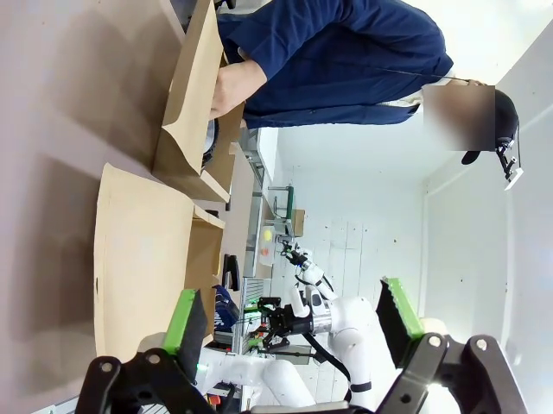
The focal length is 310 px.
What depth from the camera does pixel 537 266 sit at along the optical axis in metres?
1.79

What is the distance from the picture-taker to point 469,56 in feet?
6.88

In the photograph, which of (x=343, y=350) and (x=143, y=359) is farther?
(x=343, y=350)

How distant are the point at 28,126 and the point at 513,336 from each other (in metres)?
2.99

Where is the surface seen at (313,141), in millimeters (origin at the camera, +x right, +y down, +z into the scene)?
(423, -801, 3523)

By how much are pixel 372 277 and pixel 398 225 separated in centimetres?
74.9

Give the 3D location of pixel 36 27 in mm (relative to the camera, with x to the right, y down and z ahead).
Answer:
(-229, -176, 195)

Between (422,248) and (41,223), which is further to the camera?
(422,248)

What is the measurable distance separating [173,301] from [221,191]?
258mm

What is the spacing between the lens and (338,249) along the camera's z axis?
12.503 ft

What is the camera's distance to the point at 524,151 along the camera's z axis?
203.1 cm

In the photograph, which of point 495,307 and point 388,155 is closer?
point 495,307

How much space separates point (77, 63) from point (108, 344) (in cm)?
29.9

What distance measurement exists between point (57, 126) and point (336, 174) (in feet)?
12.82

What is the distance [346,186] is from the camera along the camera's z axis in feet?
13.05

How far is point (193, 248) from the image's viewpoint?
0.63 meters

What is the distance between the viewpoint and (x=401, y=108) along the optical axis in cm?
79.2

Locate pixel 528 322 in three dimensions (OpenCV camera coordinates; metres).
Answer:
(1.977, 0.869, 1.771)

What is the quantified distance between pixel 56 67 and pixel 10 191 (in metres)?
0.13

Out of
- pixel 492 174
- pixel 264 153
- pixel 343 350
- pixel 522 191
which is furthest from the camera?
pixel 492 174

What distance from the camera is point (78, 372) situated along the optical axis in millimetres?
300

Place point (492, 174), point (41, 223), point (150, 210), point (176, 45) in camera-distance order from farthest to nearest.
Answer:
point (492, 174) → point (176, 45) → point (150, 210) → point (41, 223)

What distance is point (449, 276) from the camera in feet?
10.32
